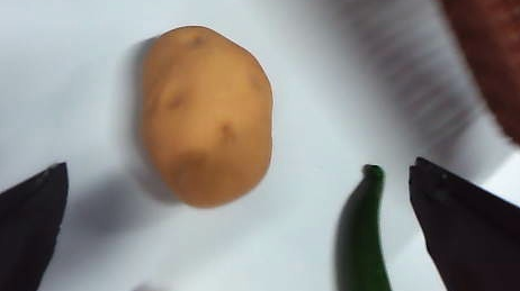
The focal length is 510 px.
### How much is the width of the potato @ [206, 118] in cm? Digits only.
6.3

